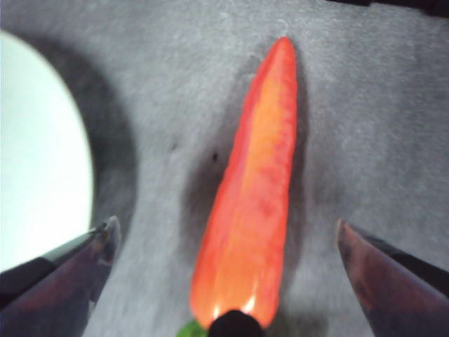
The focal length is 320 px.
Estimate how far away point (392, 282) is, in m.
0.098
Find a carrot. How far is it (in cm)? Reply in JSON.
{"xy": [253, 197], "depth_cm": 13.8}
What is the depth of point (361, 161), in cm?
16.1
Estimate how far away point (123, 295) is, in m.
0.170
